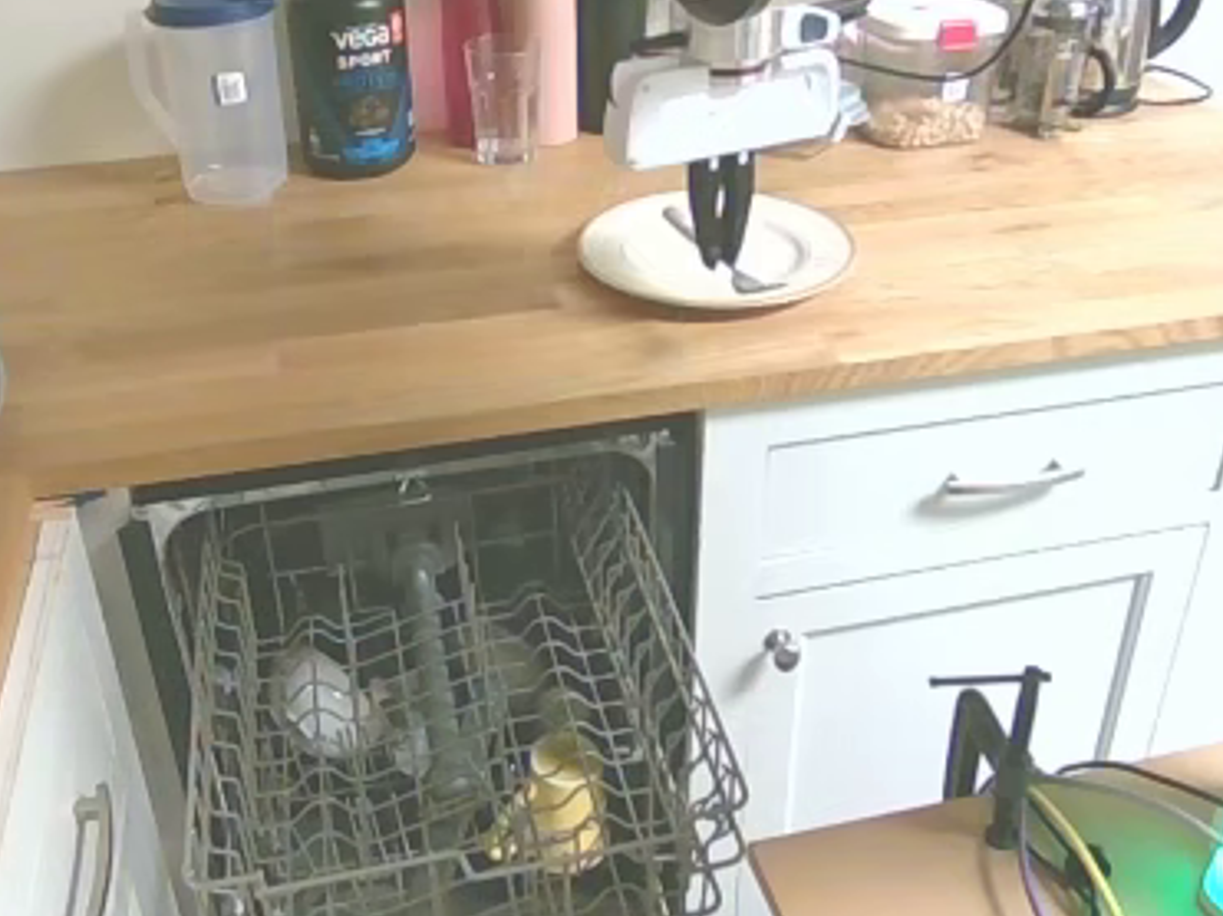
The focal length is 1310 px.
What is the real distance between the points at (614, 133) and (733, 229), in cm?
14.0
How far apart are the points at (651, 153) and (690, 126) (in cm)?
3.7
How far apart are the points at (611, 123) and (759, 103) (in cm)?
12.1
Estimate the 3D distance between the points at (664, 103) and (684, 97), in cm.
1.7
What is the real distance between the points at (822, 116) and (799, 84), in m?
0.036
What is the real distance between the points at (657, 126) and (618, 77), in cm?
4.7
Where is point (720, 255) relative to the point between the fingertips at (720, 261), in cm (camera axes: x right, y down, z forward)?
-0.2, -0.4, -1.6
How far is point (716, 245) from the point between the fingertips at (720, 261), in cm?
2.5
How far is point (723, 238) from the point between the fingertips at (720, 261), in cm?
2.7
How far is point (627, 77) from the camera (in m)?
0.954
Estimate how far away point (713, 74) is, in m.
0.969
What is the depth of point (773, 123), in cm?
101.2
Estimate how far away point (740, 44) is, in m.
0.944
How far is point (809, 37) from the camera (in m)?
0.978
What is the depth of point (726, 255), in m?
1.051
